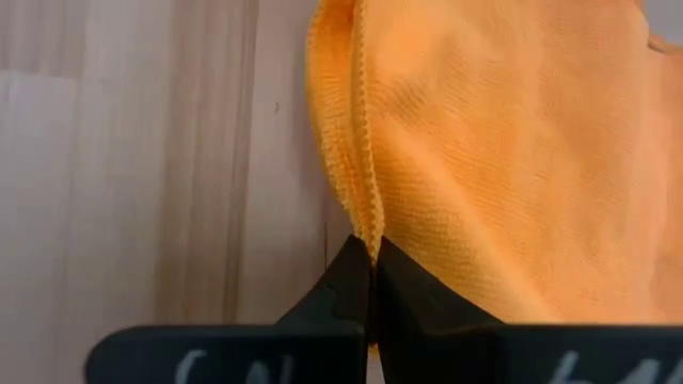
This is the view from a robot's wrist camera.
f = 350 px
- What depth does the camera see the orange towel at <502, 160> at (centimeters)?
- 13.5 cm from the camera.
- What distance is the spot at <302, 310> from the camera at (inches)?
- About 2.3 in from the camera.
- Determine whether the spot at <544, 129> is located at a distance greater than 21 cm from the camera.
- No
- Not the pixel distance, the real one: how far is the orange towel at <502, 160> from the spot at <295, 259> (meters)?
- Approximately 0.088 m.
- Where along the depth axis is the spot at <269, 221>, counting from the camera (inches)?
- 4.3 in, roughly.
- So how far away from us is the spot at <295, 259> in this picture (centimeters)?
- I'd say 11.2 cm.
